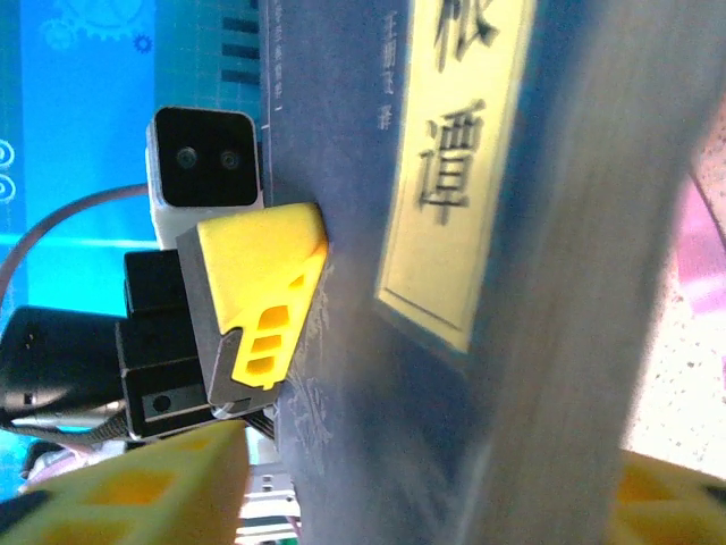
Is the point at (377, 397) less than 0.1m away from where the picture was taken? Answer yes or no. yes
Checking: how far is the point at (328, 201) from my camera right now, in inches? Around 4.2in.
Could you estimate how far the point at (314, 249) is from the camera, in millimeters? The camera is 108mm from the point at (314, 249).
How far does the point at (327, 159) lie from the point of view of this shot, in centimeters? I'd estimate 10.5cm.
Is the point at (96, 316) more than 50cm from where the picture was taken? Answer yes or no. no
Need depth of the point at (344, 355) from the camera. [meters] 0.100m from the camera.
